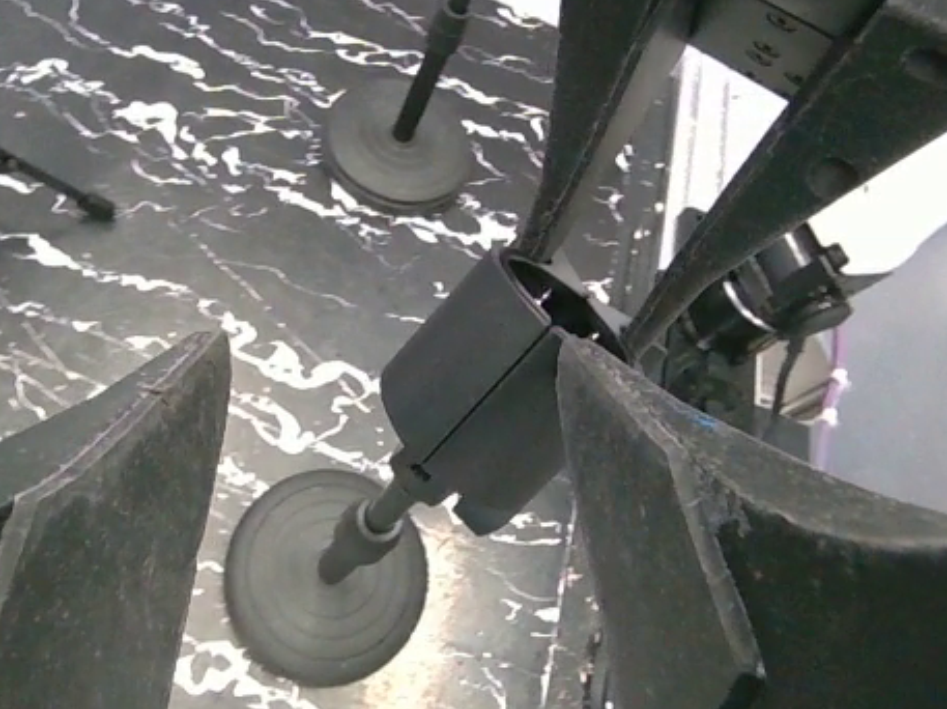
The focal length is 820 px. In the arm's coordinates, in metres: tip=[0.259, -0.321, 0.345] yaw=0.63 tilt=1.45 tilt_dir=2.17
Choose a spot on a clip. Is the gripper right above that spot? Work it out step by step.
Clip: at (479, 386)
Where the gripper would land: (227, 626)
Gap right in the image ~ 0.018 m
Gap up in the image ~ -0.002 m
Image right, in the arm's axes = (cos(yaw), sin(yaw)) = (cos(0.63), sin(0.63)) = (0.808, 0.589)
Image up, in the arm's axes = (-sin(yaw), cos(yaw)) = (-0.589, 0.808)
Move = gap right * image right + gap up * image up = 0.018 * (0.808, 0.589) + (-0.002) * (-0.589, 0.808) = (0.016, 0.009) m
Goal = tip + move = (0.259, -0.321) + (0.016, 0.009) = (0.275, -0.312) m
Distance to move = sqrt(0.016**2 + 0.009**2) = 0.018 m
Lined up (within 0.02 m)? 0.018 < 0.02, so yes
